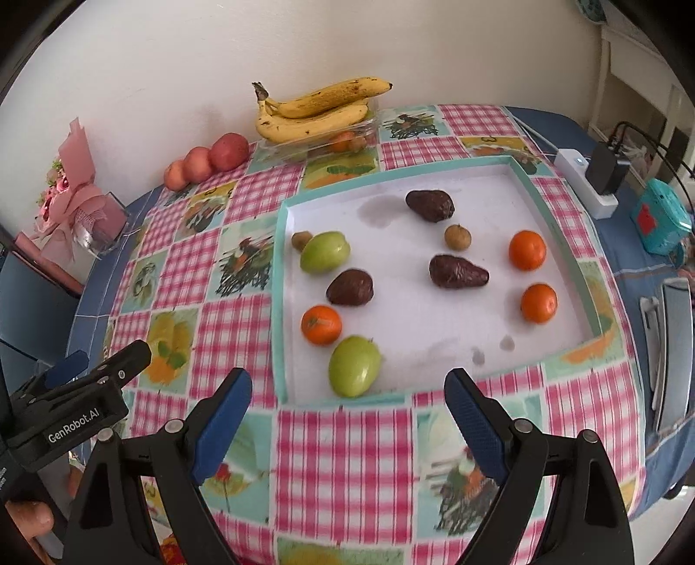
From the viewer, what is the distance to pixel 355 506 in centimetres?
17.1

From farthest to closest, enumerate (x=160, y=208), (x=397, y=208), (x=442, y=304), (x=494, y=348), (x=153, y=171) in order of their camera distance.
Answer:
(x=153, y=171)
(x=160, y=208)
(x=397, y=208)
(x=442, y=304)
(x=494, y=348)

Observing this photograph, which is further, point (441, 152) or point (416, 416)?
point (441, 152)

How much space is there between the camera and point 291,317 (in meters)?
0.259

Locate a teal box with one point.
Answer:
(662,221)

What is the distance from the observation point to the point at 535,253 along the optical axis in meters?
0.193

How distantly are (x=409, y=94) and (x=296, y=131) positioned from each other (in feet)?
0.788

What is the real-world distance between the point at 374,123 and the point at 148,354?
0.362m

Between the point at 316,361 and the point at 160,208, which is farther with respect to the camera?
the point at 160,208

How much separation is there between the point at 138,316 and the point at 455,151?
545 millimetres

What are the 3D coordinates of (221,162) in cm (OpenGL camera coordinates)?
(-23.2, 25.4, -41.3)

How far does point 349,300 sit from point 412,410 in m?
0.108

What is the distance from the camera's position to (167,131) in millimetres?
417

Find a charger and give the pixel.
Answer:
[594,181]

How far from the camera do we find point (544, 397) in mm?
170

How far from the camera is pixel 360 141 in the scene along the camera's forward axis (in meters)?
0.340

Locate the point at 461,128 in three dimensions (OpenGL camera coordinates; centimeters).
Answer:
(18.7, 27.7, -34.0)

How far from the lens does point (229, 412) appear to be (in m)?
0.085

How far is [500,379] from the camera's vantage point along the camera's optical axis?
0.190 m
